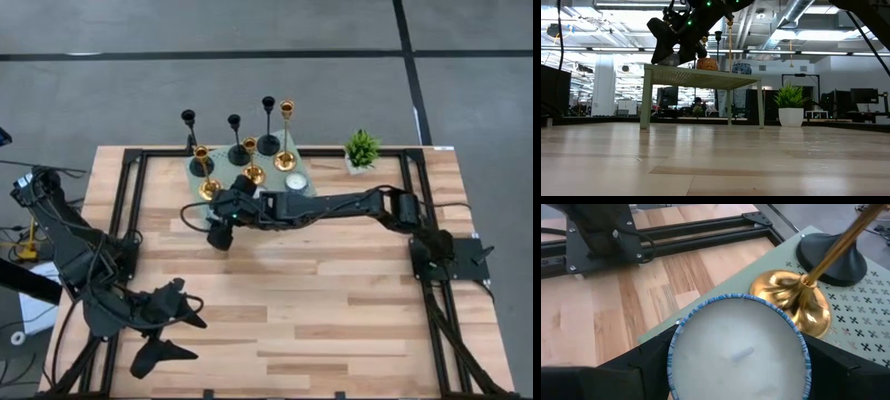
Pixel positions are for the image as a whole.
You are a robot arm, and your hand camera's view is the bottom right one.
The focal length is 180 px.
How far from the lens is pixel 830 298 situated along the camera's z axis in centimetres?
15.4

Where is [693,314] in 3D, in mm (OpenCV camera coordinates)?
(-10, 6, 84)

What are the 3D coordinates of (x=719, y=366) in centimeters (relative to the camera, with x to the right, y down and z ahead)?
(0.2, 2.8, 7.8)

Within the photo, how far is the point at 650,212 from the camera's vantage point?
0.448 metres

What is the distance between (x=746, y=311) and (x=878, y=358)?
0.119 meters

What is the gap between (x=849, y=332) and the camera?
13.7cm

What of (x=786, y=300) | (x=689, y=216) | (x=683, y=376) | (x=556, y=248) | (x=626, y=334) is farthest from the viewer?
(x=689, y=216)

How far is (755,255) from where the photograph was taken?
407mm

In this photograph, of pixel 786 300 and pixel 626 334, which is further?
pixel 626 334

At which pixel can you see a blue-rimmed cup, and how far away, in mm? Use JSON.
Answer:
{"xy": [740, 348], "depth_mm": 80}

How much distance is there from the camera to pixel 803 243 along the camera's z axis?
6.91 inches

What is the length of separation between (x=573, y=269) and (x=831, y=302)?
1.224ft

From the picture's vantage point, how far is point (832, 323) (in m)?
0.140

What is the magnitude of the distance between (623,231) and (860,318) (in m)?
0.390

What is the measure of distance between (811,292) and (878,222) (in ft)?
10.581

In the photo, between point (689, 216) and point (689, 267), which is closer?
point (689, 267)

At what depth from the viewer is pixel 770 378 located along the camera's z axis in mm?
76

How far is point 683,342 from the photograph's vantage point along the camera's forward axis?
8.1 cm
